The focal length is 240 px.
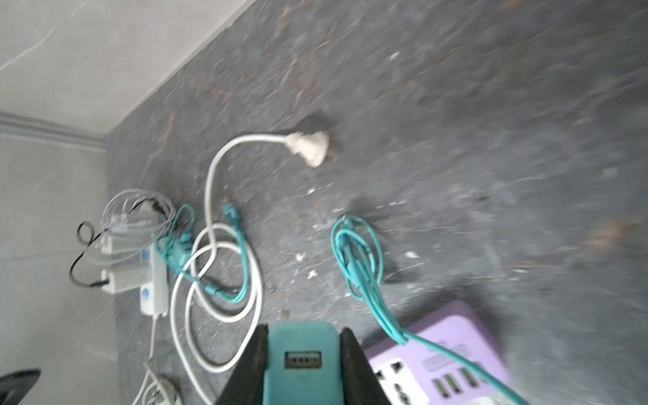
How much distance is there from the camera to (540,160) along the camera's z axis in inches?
7.30

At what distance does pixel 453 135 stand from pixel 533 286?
0.398 feet

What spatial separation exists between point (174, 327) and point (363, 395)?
468mm

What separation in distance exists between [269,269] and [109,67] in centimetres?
47.3

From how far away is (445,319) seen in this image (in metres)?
0.188

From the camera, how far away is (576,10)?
0.581ft

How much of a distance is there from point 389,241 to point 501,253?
3.34 inches

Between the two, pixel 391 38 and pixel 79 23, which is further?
pixel 79 23

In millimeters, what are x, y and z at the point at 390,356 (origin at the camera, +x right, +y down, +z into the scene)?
(54, 121, 207)

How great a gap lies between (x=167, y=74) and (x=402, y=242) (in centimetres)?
50.4

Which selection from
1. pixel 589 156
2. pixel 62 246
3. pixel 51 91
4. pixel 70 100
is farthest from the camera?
pixel 62 246

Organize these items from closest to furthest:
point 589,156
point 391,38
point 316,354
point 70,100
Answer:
point 316,354, point 589,156, point 391,38, point 70,100

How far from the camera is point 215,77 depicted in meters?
0.366

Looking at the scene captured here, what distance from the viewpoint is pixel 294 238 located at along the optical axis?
0.291 metres

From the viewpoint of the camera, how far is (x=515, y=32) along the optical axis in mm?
192

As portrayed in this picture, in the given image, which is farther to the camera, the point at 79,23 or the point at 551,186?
the point at 79,23

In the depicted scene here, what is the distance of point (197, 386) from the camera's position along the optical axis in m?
0.381

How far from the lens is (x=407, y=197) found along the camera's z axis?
0.229 metres

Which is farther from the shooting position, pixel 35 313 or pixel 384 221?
pixel 35 313

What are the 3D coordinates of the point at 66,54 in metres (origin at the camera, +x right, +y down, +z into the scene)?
(-0.441, -0.239, 0.375)

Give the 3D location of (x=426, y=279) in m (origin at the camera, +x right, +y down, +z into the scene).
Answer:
(0.089, 0.064, 0.222)

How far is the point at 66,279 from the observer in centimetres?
55.2

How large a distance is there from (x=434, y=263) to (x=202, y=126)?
380 millimetres
